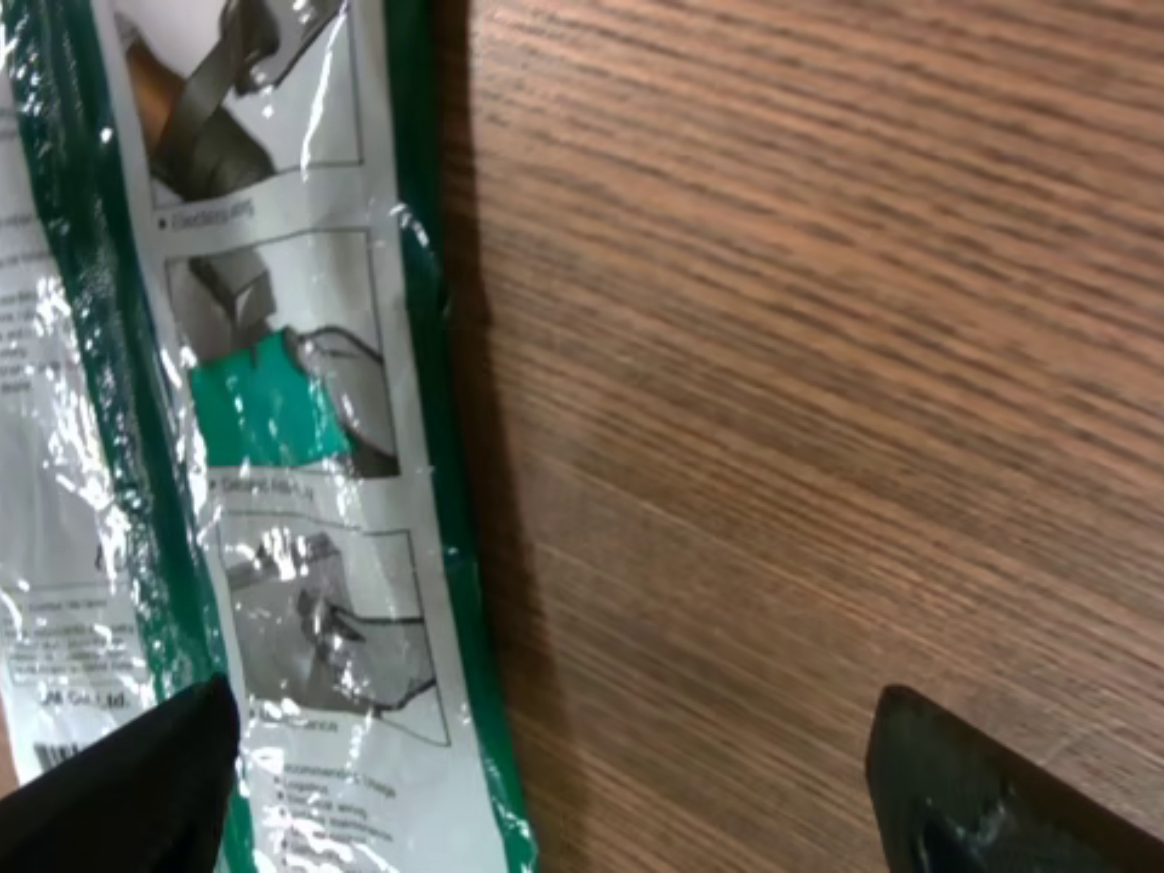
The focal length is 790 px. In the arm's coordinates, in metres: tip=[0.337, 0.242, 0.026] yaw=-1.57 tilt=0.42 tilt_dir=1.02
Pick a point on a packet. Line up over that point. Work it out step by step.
Packet: pixel (153, 161)
Going straight down, the gripper lands at: (635, 600)
Gap right in the picture ≈ -0.084 m
Gap up in the picture ≈ 0.071 m
Picture right, in the arm's axes = (cos(yaw), sin(yaw)) = (cos(-1.57), sin(-1.57)) = (0.001, -1.000)
Picture up, in the arm's axes = (-sin(yaw), cos(yaw)) = (1.000, 0.001)
Move = gap right · picture right + gap up · picture up = -0.084 · (0.001, -1.000) + 0.071 · (1.000, 0.001) = (0.071, 0.084) m
New position = tip + move = (0.337, 0.242) + (0.071, 0.084) = (0.408, 0.326) m
Distance to move = √(0.071² + 0.084²) = 0.110 m
Lined up before the move (within 0.02 m)? 0.110 ≥ 0.02, so no
